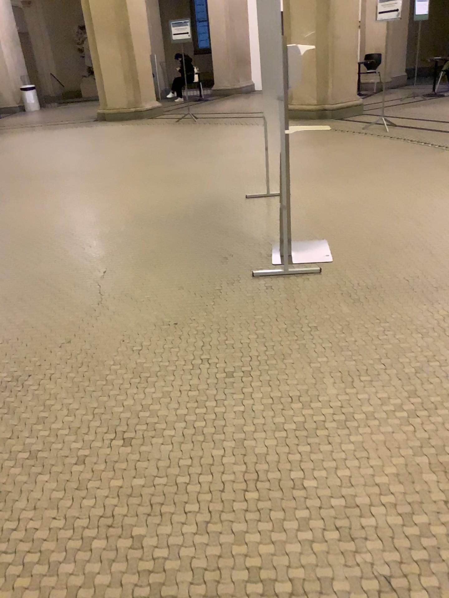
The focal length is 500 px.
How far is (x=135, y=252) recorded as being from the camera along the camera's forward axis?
3.71 m

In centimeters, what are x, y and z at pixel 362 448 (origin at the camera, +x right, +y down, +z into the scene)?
(50, 56, 178)

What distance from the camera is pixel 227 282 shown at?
10.2 feet

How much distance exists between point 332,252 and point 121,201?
2441mm

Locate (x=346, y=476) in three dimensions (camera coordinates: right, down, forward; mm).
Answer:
(412, 619, 1668)

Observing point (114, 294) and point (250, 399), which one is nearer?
point (250, 399)

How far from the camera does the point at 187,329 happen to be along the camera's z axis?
8.65 feet

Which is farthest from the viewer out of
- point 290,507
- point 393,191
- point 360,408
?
point 393,191

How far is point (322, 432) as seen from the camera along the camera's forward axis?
6.13 feet

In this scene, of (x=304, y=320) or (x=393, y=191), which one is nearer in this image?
(x=304, y=320)

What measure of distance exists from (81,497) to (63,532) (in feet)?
0.45

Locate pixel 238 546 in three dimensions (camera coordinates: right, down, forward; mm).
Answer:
(45, 757, 1476)

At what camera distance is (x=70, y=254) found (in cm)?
381

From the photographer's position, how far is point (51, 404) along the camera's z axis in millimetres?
2158

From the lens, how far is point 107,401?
7.00ft

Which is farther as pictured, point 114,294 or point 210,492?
point 114,294

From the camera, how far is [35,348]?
8.53 feet

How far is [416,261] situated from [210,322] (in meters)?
1.41

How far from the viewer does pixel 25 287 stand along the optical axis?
3.33 metres

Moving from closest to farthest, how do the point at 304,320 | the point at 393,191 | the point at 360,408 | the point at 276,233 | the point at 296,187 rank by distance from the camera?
the point at 360,408 → the point at 304,320 → the point at 276,233 → the point at 393,191 → the point at 296,187

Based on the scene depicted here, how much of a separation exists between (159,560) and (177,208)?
3.53 m

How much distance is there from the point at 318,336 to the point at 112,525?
1319mm

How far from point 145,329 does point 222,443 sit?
3.22ft
